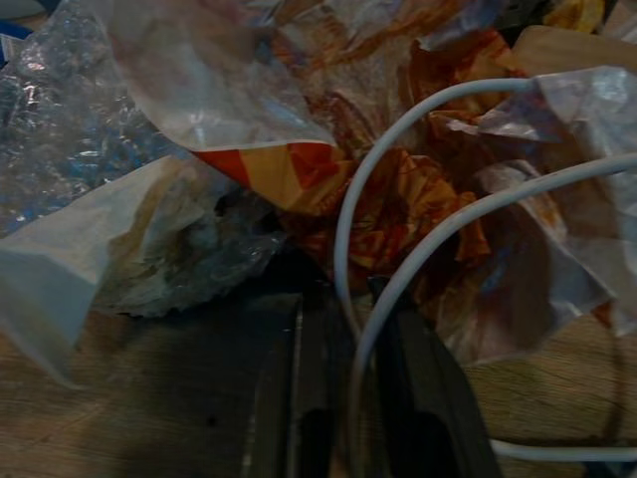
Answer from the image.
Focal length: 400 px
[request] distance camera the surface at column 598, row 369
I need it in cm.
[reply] about 10.9 cm
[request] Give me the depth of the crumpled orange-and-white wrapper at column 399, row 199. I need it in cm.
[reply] about 10.4 cm
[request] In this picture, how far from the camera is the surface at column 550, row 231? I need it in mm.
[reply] about 84 mm
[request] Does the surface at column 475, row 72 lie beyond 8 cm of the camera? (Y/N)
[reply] Y
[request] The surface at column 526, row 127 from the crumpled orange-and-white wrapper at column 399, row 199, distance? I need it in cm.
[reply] about 3.4 cm
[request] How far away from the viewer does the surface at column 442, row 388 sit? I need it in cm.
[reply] about 7.0 cm
